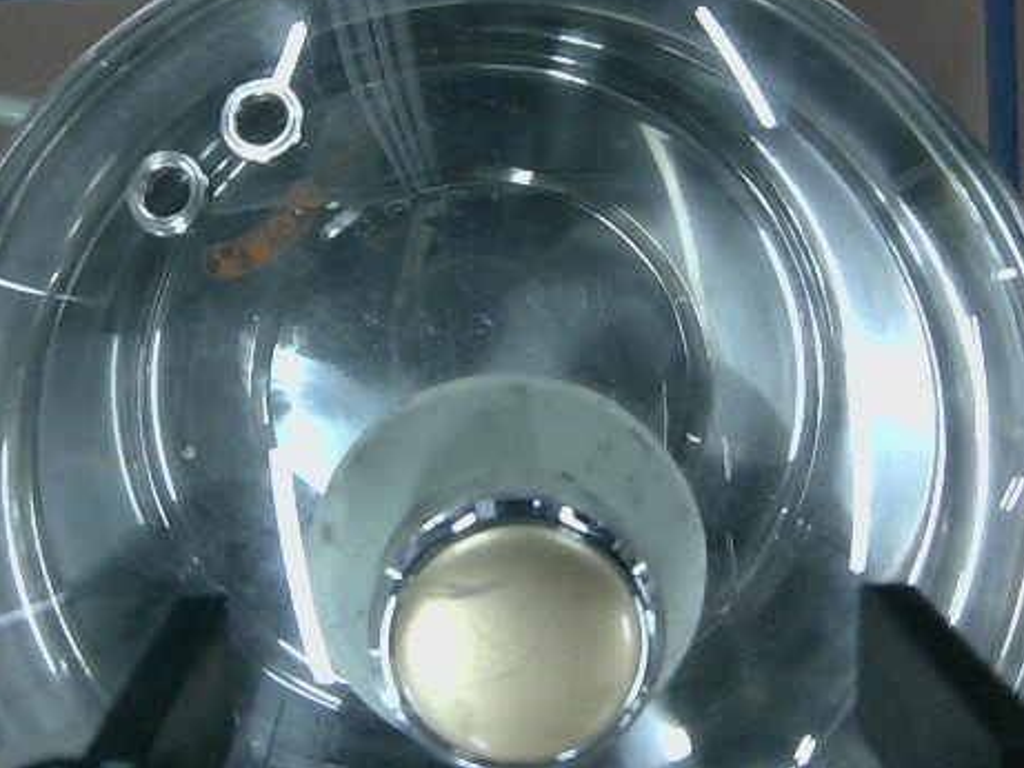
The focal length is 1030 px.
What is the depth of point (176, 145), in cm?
21.8
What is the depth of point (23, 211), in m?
0.211
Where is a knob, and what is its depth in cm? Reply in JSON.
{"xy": [514, 622], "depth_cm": 15.2}
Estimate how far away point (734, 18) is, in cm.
21.2
